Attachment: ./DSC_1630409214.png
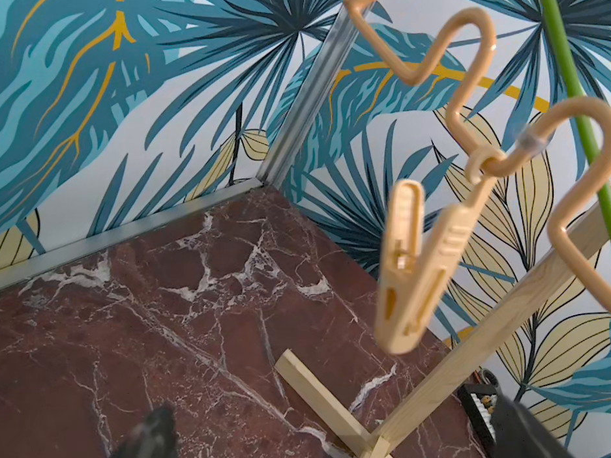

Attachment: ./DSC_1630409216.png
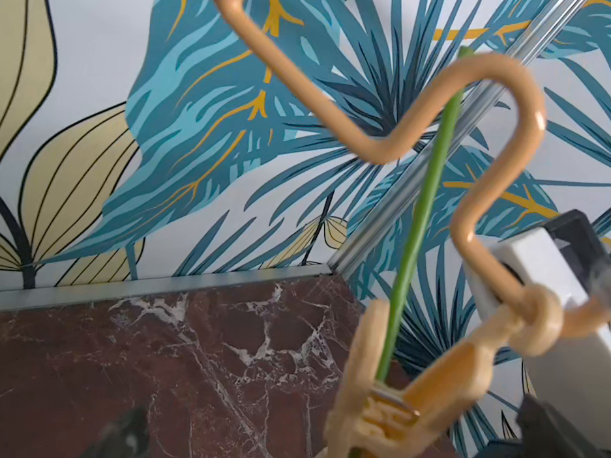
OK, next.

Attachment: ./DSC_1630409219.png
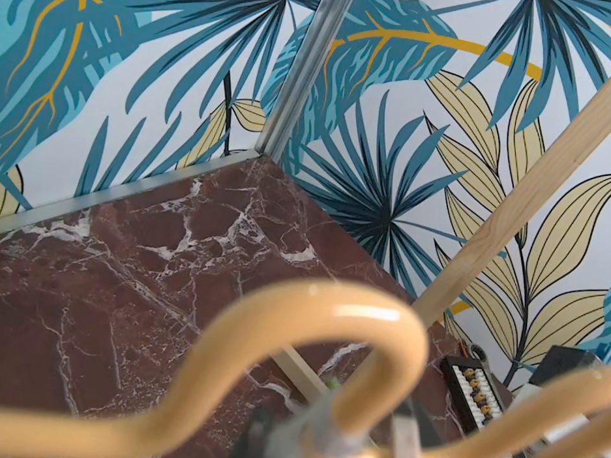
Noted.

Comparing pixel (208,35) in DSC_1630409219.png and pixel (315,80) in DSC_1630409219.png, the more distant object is pixel (315,80) in DSC_1630409219.png.
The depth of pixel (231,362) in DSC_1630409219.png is 7.0 centimeters.
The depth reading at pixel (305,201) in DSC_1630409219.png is 77.6 centimeters.
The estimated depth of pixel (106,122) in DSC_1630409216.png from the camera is 38.1 centimeters.
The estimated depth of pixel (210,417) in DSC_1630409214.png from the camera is 45.9 centimeters.
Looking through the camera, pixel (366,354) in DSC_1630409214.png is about 62.4 centimeters away.
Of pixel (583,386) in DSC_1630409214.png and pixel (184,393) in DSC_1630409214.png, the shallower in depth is pixel (184,393) in DSC_1630409214.png.
